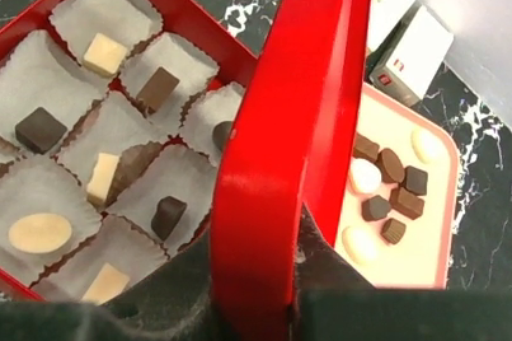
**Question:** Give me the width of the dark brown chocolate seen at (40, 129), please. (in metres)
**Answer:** 0.029

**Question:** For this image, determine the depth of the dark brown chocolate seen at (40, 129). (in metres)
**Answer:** 0.396

